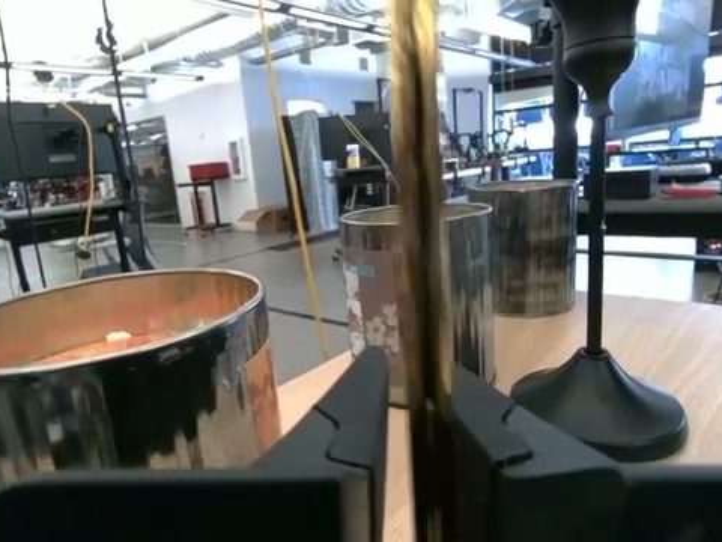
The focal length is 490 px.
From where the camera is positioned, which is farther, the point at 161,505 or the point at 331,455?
the point at 331,455

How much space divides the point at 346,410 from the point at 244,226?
5.062m

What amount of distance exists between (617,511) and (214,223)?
5.166 meters

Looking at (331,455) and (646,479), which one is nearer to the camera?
(646,479)

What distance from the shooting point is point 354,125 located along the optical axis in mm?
4491

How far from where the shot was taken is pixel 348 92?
193.52 inches

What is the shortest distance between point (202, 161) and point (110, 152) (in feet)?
8.525

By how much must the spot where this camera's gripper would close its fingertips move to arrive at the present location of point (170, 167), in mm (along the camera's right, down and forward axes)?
(-1925, -1056, 4732)

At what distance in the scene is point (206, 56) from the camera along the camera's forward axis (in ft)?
15.716

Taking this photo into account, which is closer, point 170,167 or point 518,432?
point 518,432

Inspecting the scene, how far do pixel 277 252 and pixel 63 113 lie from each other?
211.8 centimetres

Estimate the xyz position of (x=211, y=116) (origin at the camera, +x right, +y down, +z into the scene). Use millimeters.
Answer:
(-1516, -1557, 4878)

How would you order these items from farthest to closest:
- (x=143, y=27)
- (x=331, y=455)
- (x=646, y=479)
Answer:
1. (x=143, y=27)
2. (x=331, y=455)
3. (x=646, y=479)

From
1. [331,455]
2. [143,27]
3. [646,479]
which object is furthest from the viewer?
[143,27]

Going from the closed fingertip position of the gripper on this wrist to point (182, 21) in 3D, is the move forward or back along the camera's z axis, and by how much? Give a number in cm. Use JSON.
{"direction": "forward", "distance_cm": 459.7}

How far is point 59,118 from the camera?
219.6cm

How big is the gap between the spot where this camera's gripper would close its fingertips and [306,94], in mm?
5034

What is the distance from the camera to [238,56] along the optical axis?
4900 millimetres

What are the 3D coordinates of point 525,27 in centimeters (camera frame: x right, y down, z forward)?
(142.0, -210.0, 424.6)

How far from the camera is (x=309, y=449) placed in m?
0.062

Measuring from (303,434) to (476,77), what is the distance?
4484 mm

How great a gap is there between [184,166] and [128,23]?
1.404 meters

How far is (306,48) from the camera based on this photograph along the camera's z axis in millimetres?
4683

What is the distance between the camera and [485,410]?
0.074 meters

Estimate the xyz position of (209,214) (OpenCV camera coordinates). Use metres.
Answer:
(-1.548, -0.576, 4.936)

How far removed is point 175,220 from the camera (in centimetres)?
488.2
